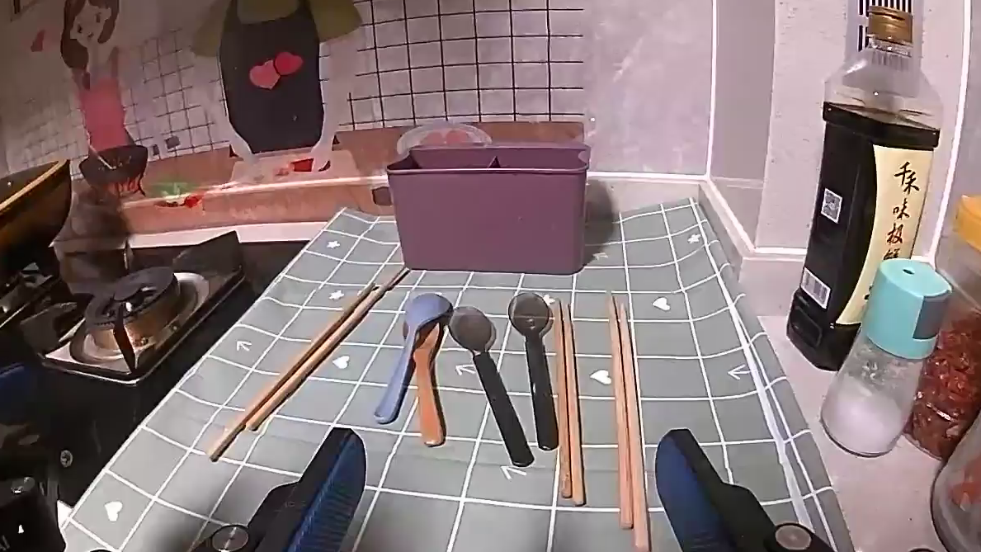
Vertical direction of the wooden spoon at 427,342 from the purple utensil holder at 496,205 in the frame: down
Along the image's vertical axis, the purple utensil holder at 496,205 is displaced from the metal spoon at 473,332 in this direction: up.
